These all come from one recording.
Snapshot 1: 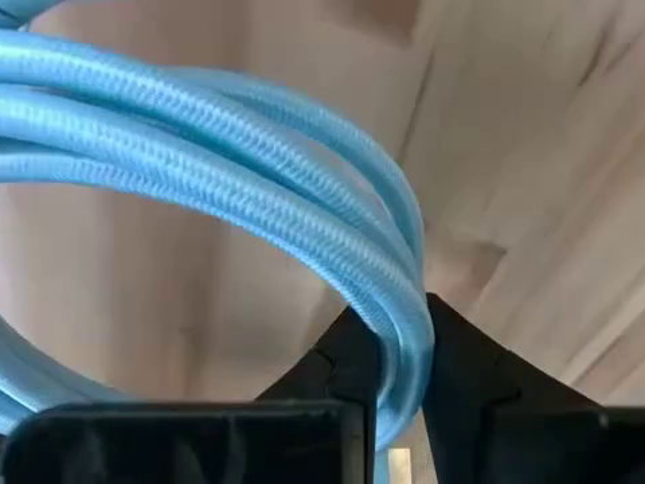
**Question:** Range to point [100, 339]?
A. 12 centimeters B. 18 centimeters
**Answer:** B.

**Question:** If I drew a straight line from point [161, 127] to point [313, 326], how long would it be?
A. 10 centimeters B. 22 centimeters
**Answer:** A.

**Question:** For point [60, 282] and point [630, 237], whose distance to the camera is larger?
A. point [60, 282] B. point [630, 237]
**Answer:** A.

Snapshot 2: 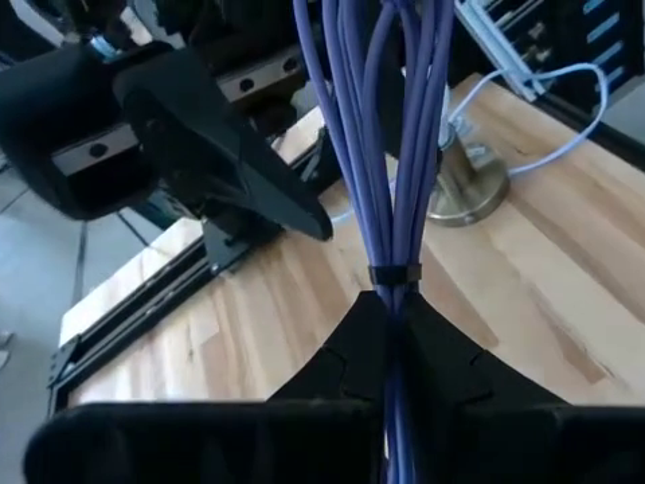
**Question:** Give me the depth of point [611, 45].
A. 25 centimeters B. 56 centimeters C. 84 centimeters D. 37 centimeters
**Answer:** B.

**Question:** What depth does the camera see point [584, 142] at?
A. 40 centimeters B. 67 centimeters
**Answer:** A.

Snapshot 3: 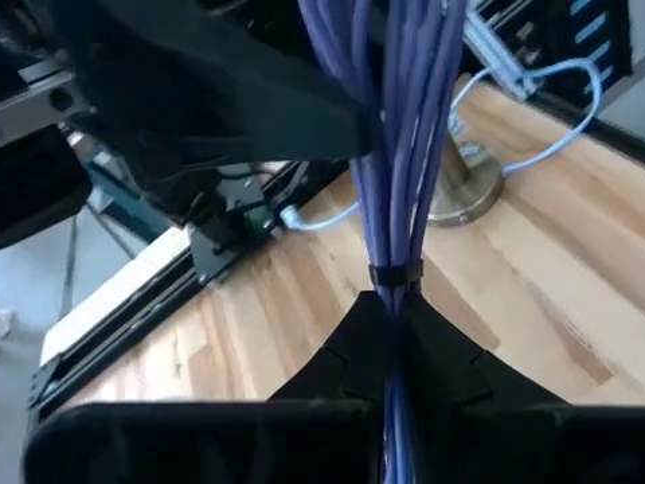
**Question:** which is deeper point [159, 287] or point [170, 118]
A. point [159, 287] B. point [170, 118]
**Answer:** A.

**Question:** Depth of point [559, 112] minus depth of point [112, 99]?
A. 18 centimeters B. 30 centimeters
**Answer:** B.

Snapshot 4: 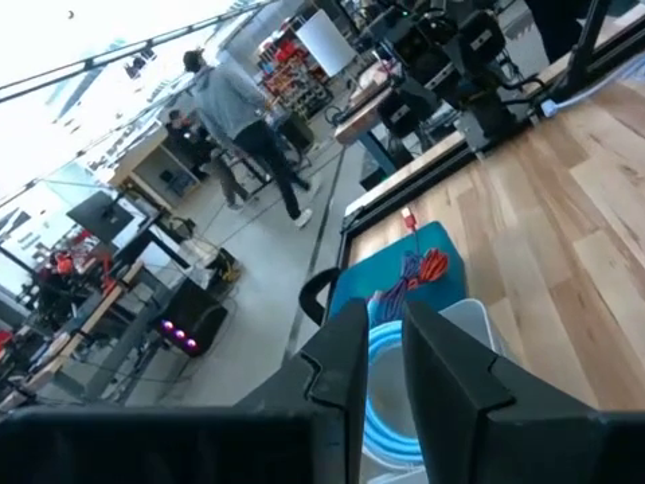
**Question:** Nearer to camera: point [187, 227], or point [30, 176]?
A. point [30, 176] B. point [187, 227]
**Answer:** A.

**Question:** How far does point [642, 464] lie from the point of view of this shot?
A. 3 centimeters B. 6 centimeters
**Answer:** A.

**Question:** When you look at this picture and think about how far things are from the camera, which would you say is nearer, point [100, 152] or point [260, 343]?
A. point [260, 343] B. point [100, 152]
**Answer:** A.

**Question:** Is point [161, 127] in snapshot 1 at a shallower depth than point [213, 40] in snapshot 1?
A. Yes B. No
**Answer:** A.

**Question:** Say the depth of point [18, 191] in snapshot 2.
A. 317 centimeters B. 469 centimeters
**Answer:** B.

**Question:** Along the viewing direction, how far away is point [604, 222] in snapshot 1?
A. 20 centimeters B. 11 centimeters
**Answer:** B.

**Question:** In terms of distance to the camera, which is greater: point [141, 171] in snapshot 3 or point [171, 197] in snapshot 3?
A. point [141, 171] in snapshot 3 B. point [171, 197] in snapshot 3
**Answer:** B.

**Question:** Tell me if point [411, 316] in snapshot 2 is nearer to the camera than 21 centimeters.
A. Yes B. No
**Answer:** A.

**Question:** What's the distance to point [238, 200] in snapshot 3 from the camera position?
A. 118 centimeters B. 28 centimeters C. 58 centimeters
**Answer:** C.

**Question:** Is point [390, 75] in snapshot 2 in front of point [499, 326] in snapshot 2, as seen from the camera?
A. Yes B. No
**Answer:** A.

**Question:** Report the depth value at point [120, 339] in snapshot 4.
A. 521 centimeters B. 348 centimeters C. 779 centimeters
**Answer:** B.

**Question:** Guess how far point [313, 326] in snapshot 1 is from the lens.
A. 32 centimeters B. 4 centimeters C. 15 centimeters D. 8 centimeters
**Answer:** C.

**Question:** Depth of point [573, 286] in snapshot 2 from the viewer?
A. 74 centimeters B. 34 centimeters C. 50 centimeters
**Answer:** B.

